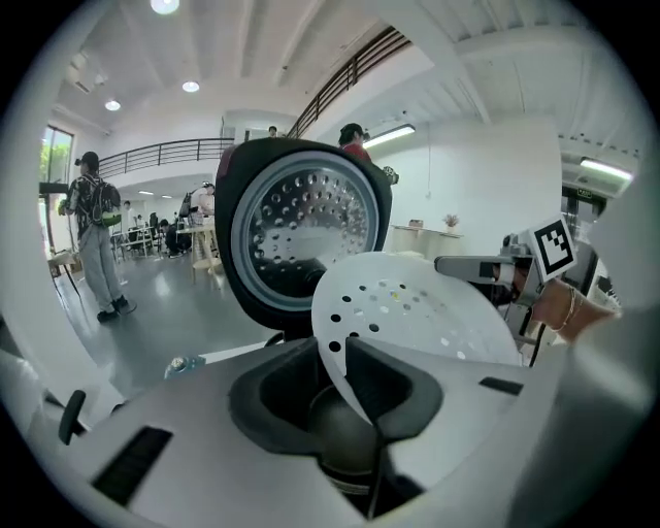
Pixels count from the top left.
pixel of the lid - (299, 232)
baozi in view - No.
